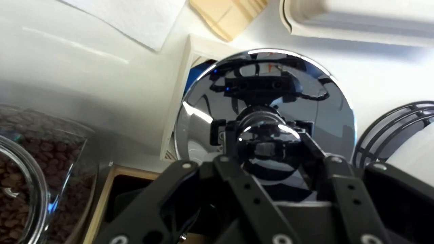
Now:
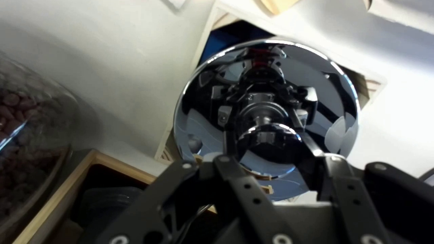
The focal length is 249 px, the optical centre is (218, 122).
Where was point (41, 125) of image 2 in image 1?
[83, 159]
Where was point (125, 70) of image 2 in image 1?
[126, 101]
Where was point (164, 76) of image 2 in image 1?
[157, 99]
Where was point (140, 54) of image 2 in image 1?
[135, 87]
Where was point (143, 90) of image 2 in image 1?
[143, 113]
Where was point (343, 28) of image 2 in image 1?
[281, 39]
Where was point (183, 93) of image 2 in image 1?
[177, 116]
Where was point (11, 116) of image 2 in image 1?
[65, 158]
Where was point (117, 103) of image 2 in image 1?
[125, 126]
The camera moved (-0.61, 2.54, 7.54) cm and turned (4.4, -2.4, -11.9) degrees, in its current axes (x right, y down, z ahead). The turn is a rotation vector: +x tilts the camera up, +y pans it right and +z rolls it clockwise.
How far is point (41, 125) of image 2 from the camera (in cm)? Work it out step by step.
In image 1: (83, 159)
Lens distortion: small
Without the rotation = (83, 159) rotated by (-4.4, 2.4, 11.9) degrees = (88, 150)
Parallax in x = 88 − 41 = 47 px
Pixels from centre = 88 − 218 = -130 px
Depth = (focal length × move right − pixels from centre × move ahead) / parallax = (249 × (-0.61) − (-130) × 7.54) / 47 = (-151.89 − (-980.2)) / 47 = 828.31 / 47 = 17.6 cm
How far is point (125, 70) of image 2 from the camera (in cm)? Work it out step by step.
In image 1: (126, 101)
Lens distortion: small
Without the rotation = (126, 101) rotated by (-4.4, 2.4, 11.9) degrees = (142, 103)
Parallax in y = 103 − 70 = 33 px
Pixels from centre = 103 − 122 = -19 px
Depth = (focal length × move down − pixels from centre × move ahead) / parallax = (249 × 2.54 − (-19) × 7.54) / 33 = (632.46 − (-143.26)) / 33 = 775.72 / 33 = 23.5 cm
